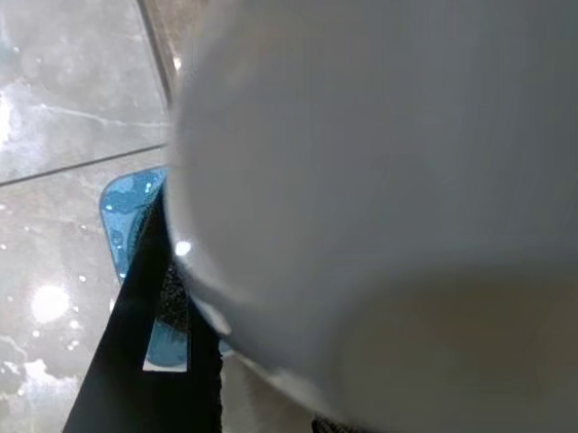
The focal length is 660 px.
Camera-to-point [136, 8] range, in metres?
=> 0.523
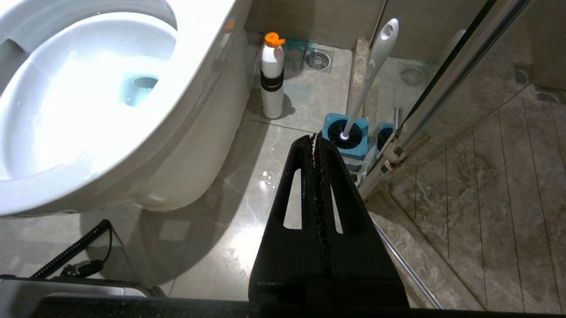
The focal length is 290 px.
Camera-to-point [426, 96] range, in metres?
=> 0.352
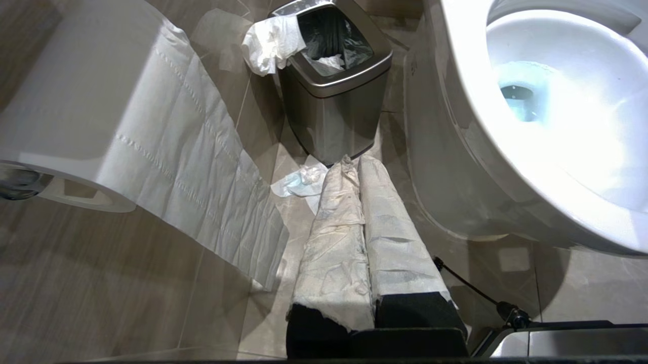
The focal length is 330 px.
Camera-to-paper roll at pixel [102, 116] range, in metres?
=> 0.153
